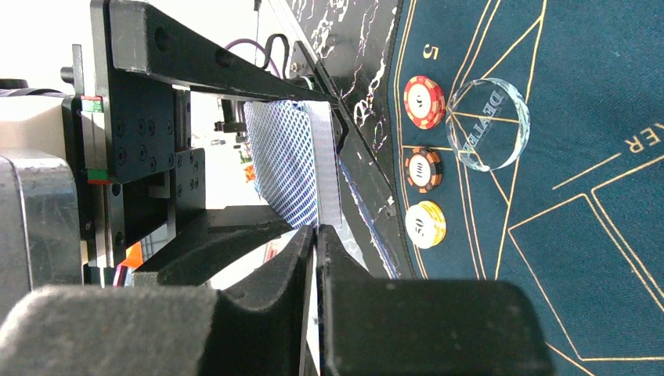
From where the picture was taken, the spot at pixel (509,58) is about 21 cm away.
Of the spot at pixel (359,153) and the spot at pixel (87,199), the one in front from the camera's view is the spot at pixel (87,199).
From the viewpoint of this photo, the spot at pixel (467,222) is 27 cm away.
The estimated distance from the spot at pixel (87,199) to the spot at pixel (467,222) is 25 cm.
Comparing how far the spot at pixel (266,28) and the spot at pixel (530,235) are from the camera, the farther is the spot at pixel (266,28).
